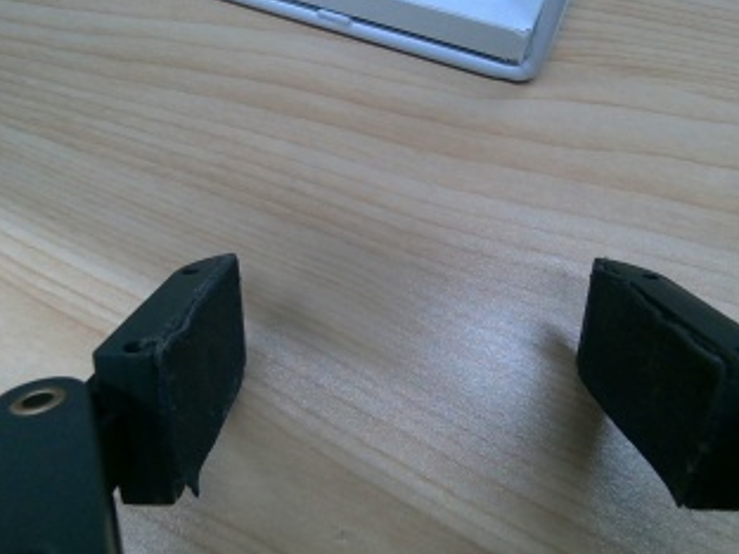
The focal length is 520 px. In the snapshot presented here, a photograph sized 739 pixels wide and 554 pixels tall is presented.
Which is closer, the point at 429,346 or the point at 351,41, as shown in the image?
the point at 429,346

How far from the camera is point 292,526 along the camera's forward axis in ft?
0.296

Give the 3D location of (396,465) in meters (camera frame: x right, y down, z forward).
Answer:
(0.005, 0.035, 0.095)

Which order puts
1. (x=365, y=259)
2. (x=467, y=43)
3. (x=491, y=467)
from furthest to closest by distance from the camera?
(x=467, y=43) > (x=365, y=259) > (x=491, y=467)

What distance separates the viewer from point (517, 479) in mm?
94

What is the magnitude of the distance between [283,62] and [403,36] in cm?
3.5

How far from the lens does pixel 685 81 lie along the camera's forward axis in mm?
143

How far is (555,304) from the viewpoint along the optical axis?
4.36 inches

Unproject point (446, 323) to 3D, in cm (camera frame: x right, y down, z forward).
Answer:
(1.6, 1.0, 10.8)

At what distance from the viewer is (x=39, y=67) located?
0.145 metres

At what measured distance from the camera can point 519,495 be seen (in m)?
0.093

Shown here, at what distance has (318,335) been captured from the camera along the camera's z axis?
0.352ft

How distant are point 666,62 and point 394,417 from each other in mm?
130

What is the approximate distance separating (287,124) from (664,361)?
103 mm

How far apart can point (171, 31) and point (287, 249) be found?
85 millimetres

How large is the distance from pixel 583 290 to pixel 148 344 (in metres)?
0.089

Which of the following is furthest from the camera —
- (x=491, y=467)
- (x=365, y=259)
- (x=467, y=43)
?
(x=467, y=43)

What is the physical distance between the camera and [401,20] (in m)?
0.139

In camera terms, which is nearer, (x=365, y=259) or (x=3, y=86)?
(x=365, y=259)

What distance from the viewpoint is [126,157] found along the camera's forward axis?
0.130 meters

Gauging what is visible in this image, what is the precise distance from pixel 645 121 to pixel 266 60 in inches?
4.15

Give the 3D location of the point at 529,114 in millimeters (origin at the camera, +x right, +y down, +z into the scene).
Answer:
(43, -43, 137)

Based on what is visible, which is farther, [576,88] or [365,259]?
[576,88]
